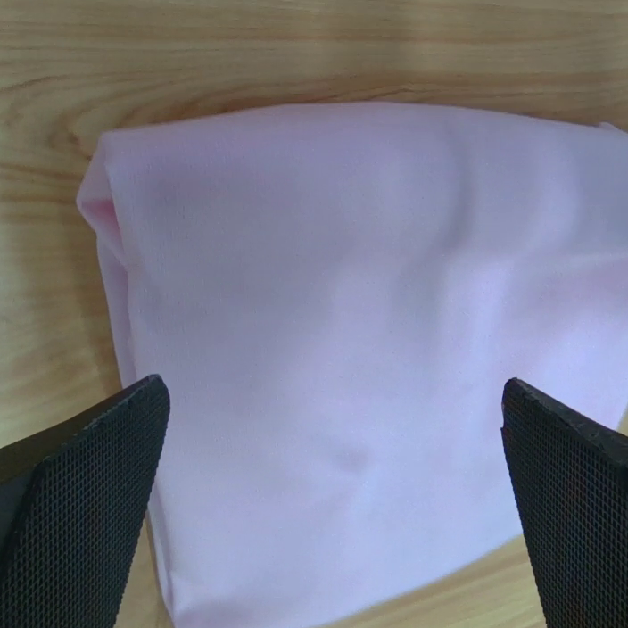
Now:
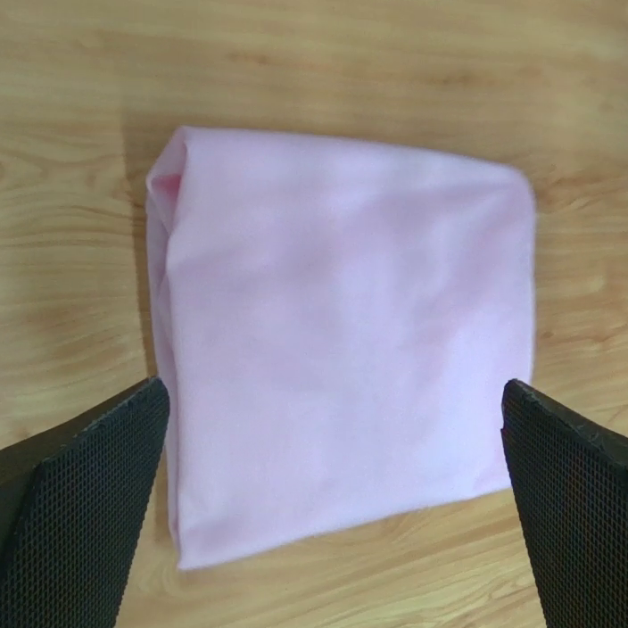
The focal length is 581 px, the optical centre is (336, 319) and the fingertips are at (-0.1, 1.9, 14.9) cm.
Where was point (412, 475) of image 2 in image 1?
[475, 527]
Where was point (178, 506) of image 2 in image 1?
[171, 585]
